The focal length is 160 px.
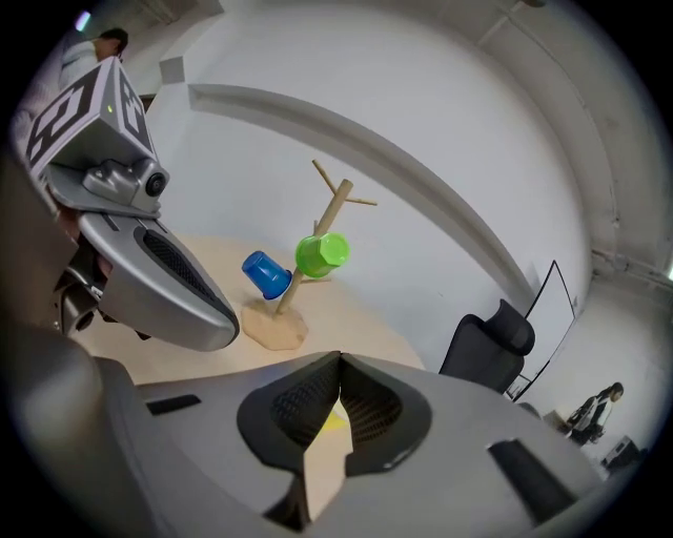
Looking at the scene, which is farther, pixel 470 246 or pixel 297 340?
pixel 470 246

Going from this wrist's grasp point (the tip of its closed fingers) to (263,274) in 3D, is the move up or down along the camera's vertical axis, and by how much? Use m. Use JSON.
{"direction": "up", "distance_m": 0.046}

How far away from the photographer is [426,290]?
3.138 feet

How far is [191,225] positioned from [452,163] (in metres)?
1.613

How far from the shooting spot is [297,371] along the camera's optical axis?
0.073 metres

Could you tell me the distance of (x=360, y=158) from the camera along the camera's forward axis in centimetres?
75.0

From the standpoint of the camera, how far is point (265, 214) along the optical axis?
83.6cm

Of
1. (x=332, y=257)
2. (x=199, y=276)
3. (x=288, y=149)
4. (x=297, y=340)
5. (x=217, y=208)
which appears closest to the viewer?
(x=199, y=276)

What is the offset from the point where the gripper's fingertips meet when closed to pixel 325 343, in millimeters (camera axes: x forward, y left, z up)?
(271, 23, -128)

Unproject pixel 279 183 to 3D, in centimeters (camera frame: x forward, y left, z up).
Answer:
(79.0, 32.3, 48.7)

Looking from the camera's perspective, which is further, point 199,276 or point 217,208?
point 217,208

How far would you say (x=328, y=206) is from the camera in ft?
0.888

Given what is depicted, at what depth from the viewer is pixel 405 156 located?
63.7 centimetres

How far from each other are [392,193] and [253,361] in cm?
93.0

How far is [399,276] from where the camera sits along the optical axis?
36.70 inches

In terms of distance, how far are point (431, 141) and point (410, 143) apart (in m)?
0.123

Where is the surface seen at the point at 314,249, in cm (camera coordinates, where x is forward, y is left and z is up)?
(20.9, 3.0, 2.8)

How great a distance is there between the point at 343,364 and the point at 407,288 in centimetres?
96.2

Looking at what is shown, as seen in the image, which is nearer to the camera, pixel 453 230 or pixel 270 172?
pixel 270 172

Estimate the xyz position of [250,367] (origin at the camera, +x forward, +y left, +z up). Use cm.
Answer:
(22.2, 14.4, -16.1)

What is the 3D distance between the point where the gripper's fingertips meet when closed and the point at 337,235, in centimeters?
14.6

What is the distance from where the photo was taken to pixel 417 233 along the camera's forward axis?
0.860 m

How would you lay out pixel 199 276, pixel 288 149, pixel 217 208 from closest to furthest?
1. pixel 199 276
2. pixel 288 149
3. pixel 217 208

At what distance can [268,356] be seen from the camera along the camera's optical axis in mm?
261

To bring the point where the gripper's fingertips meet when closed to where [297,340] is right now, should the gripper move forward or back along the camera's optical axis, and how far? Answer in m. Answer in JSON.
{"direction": "forward", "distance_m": 0.218}

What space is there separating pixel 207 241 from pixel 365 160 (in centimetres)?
84.2

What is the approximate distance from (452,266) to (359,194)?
0.751 m
